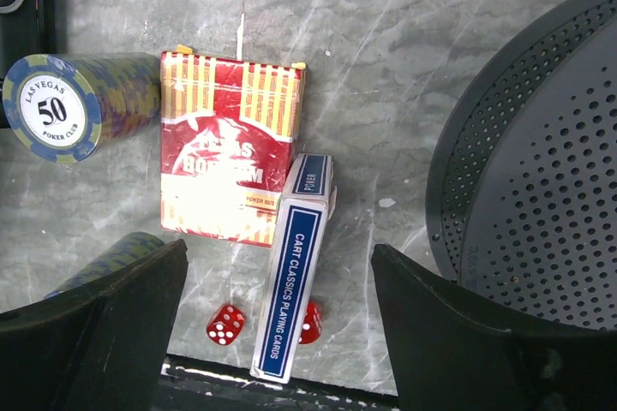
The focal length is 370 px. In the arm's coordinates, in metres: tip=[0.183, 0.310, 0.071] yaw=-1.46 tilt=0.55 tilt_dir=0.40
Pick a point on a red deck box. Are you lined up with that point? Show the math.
Red deck box: pixel (226, 163)
Going straight down, the gripper lands at: (277, 250)
Error right in the picture ≈ -0.033 m
Error up in the picture ≈ 0.025 m
Picture right, in the arm's axes = (cos(yaw), sin(yaw)) = (cos(-1.46), sin(-1.46)) = (0.111, -0.994)
Picture up, in the arm's axes = (-sin(yaw), cos(yaw)) = (0.994, 0.111)
Move = error right * picture right + error up * picture up = -0.033 * (0.111, -0.994) + 0.025 * (0.994, 0.111) = (0.021, 0.036) m
New position = tip + move = (0.183, 0.310) + (0.021, 0.036) = (0.204, 0.346) m
Length of the move = sqrt(0.021^2 + 0.036^2) = 0.042 m
Lined up (within 0.02 m)? 0.042 >= 0.02, so no
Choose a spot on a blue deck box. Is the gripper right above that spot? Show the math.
Blue deck box: pixel (295, 265)
Going straight down, the gripper lands at: (277, 250)
Error right in the picture ≈ 0.009 m
Error up in the picture ≈ -0.004 m
Picture right, in the arm's axes = (cos(yaw), sin(yaw)) = (cos(-1.46), sin(-1.46)) = (0.111, -0.994)
Picture up, in the arm's axes = (-sin(yaw), cos(yaw)) = (0.994, 0.111)
Move = error right * picture right + error up * picture up = 0.009 * (0.111, -0.994) + (-0.004) * (0.994, 0.111) = (-0.003, -0.009) m
New position = tip + move = (0.183, 0.310) + (-0.003, -0.009) = (0.180, 0.301) m
Length of the move = sqrt((-0.003)^2 + (-0.009)^2) = 0.009 m
Lined up (within 0.02 m)? 0.009 < 0.02, so yes
